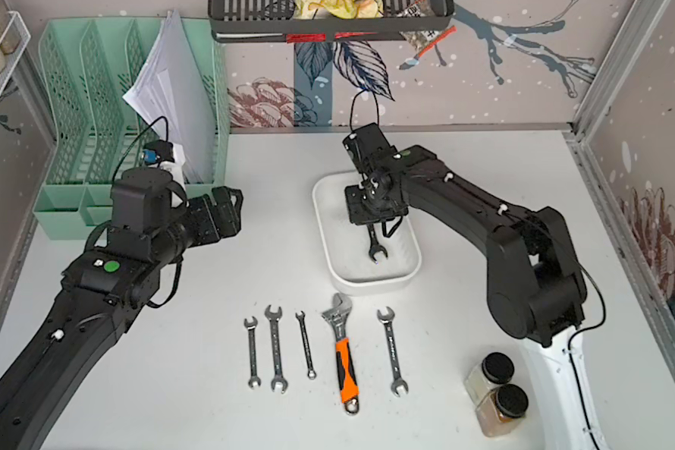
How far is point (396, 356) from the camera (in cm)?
89.9
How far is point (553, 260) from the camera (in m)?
0.634
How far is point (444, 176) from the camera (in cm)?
71.3
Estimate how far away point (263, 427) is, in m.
0.875
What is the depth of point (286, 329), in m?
0.939
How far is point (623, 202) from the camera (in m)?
1.140
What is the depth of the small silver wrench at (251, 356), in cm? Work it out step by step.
True span ~ 10.9 cm
Endpoints: (249, 321), (253, 390)
Span in pixels = sqrt((253 - 249)**2 + (390 - 321)**2) = 69 px
Focal length ~ 550 px
Distance from the camera = focal length * true span / span in pixels = 550 * 10.9 / 69 = 86.9 cm
